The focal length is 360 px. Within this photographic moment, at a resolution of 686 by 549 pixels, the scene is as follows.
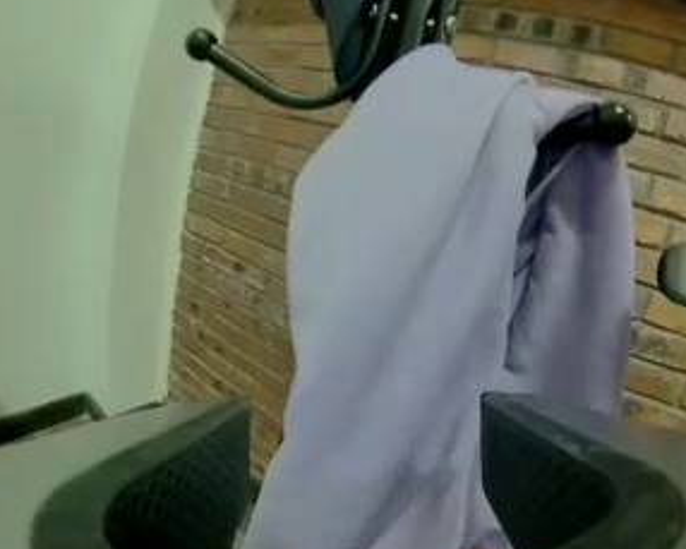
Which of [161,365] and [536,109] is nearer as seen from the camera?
[536,109]

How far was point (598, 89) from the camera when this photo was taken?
454 mm

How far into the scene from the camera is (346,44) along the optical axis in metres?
0.202

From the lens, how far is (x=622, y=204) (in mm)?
142

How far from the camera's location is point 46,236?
2.581 feet

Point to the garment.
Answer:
[408, 339]

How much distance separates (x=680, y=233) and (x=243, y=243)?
879mm

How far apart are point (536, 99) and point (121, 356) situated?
3.803 ft

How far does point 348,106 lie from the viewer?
0.679m

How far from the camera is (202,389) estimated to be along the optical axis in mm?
1044

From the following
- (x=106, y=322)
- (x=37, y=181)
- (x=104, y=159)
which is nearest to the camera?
(x=37, y=181)

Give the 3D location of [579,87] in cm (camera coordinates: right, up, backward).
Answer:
(38.4, 29.6, -46.9)

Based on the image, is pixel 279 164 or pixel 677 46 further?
pixel 279 164

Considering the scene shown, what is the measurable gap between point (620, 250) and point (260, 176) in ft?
2.543

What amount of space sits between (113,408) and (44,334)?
30.6 centimetres

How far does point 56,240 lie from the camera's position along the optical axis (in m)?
0.812

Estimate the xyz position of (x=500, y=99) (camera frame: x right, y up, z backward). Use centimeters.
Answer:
(6.9, 7.6, -13.8)

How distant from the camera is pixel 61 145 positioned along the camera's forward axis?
0.731 metres
